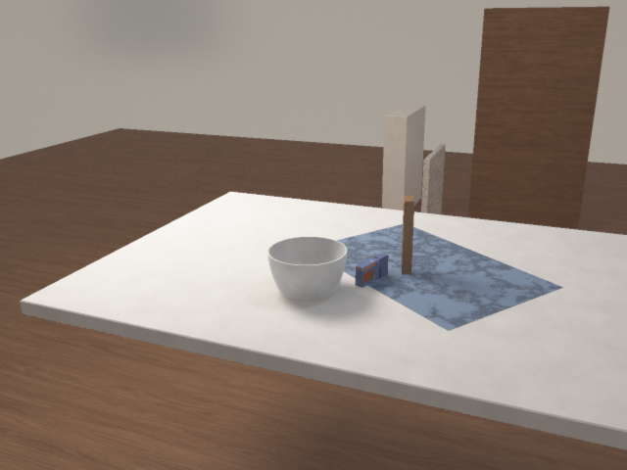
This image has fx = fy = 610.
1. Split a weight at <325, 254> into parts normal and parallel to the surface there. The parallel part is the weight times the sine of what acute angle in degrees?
roughly 78 degrees
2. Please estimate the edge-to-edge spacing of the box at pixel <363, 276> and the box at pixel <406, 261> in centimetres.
roughly 2.7 cm
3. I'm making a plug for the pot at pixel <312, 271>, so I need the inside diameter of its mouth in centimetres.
roughly 14.0 cm
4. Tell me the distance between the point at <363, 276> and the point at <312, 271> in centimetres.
roughly 12.7 cm
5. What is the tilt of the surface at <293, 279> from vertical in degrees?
roughly 11 degrees
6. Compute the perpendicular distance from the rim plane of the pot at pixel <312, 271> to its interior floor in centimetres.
roughly 7.4 cm
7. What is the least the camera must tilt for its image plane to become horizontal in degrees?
roughly 70 degrees
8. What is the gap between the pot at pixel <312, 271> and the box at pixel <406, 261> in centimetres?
roughly 11.9 cm
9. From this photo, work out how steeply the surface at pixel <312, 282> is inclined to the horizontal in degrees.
roughly 77 degrees
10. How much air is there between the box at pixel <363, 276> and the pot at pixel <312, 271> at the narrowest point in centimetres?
roughly 2.2 cm
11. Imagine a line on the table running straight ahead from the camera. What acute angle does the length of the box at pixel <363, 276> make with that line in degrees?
roughly 40 degrees
